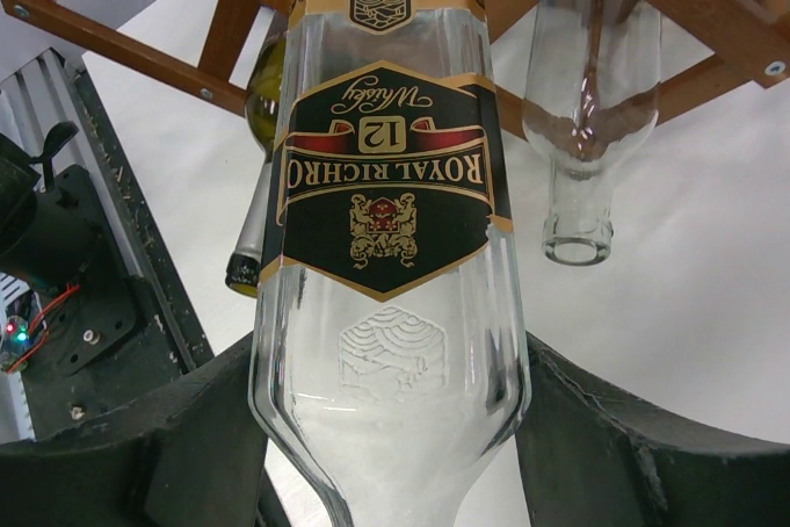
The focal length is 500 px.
Question: I'd like to know the width of the label seen at (391, 197).
[A] 0.060 metres
[B] 0.030 metres
[C] 0.121 metres
Answer: [A]

